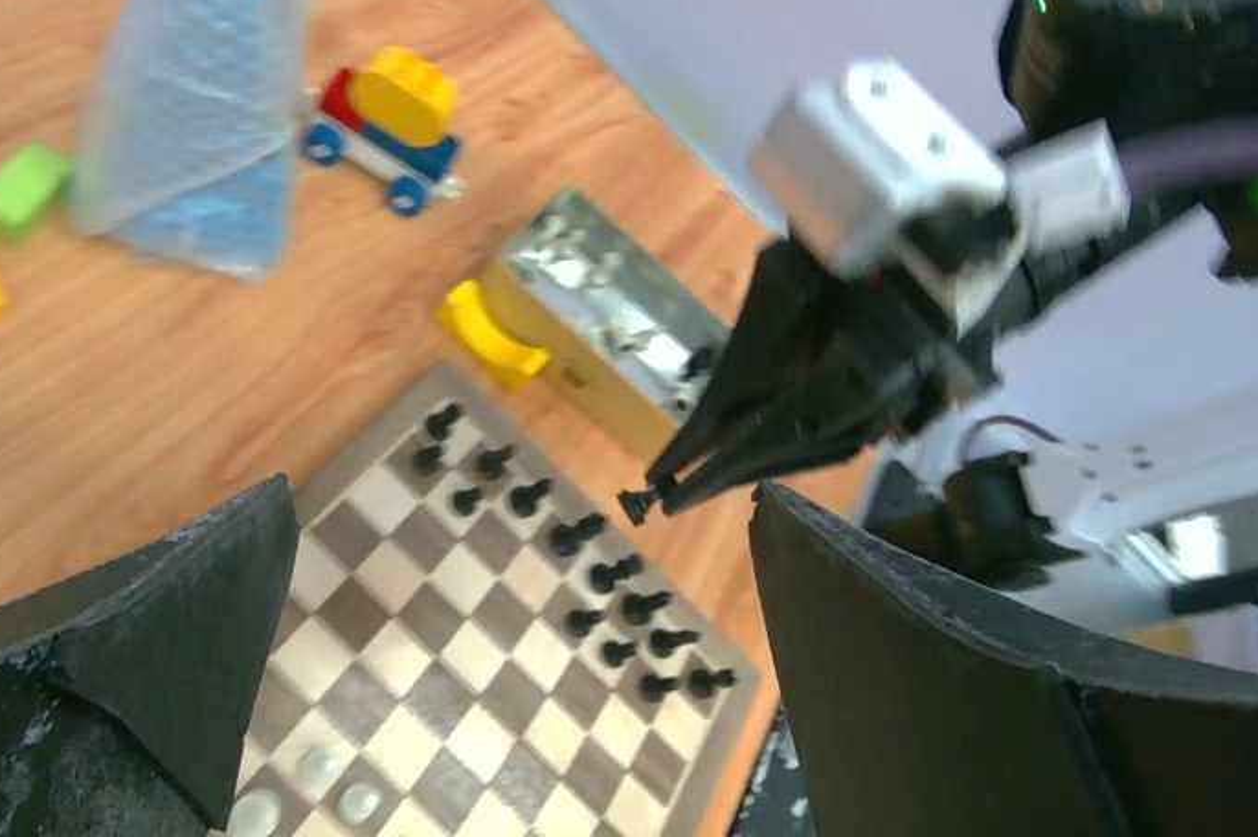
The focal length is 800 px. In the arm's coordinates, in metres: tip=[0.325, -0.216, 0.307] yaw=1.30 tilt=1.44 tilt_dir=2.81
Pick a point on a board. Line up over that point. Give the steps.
Board: pixel (469, 709)
Going straight down, the gripper lands at: (257, 719)
Offset right in the image ≈ 0.101 m
Offset up in the image ≈ 0.009 m
Image right, in the arm's axes = (cos(yaw), sin(yaw)) = (cos(1.30), sin(1.30)) = (0.267, 0.964)
Image up, in the arm's axes = (-sin(yaw), cos(yaw)) = (-0.964, 0.267)
Move = offset right × image right + offset up × image up = 0.101 × (0.267, 0.964) + 0.009 × (-0.964, 0.267) = (0.018, 0.100) m
New position = tip + move = (0.325, -0.216) + (0.018, 0.100) = (0.343, -0.116) m
Distance to move = √(0.018² + 0.100²) = 0.102 m
Already lined up (within 0.02 m)? 0.102 ≥ 0.02, so no
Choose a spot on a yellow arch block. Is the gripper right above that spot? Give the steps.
Yellow arch block: pixel (513, 360)
Going straight down, the gripper lands at: (257, 719)
Offset right in the image ≈ 0.123 m
Offset up in the image ≈ 0.232 m
Image right, in the arm's axes = (cos(yaw), sin(yaw)) = (cos(1.30), sin(1.30)) = (0.267, 0.964)
Image up, in the arm's axes = (-sin(yaw), cos(yaw)) = (-0.964, 0.267)
Move = offset right × image right + offset up × image up = 0.123 × (0.267, 0.964) + 0.232 × (-0.964, 0.267) = (-0.191, 0.181) m
New position = tip + move = (0.325, -0.216) + (-0.191, 0.181) = (0.134, -0.035) m
Distance to move = √((-0.191)² + 0.181²) = 0.263 m
Lined up (within 0.02 m)? 0.263 ≥ 0.02, so no
